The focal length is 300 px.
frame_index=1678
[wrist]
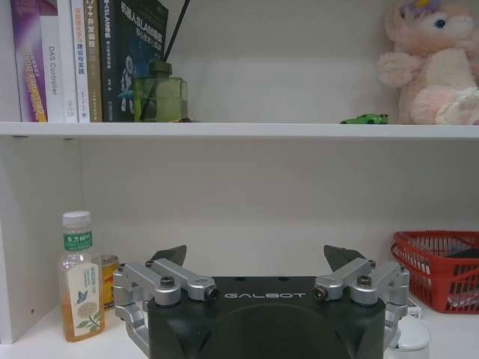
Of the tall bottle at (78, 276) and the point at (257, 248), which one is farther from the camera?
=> The point at (257, 248).
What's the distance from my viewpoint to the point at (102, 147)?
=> 66.5 cm.
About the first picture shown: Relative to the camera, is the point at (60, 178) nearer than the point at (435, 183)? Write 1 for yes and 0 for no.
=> 1
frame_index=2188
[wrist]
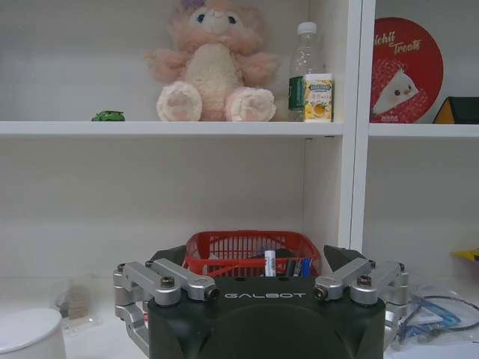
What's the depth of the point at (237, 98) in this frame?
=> 47.0 cm.
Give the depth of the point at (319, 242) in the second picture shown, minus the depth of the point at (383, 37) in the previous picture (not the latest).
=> -9.0 cm.
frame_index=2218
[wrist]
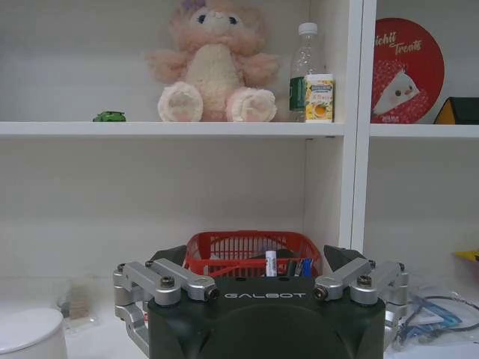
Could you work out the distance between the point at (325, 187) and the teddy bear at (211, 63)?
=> 30.5 cm.
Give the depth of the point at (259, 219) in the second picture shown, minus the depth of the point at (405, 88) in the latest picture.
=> 11.0 cm.
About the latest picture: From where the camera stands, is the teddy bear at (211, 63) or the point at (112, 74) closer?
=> The teddy bear at (211, 63).
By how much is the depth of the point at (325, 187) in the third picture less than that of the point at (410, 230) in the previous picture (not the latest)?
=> 18.1 cm.
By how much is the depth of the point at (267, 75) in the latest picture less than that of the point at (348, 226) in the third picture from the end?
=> 15.1 cm.
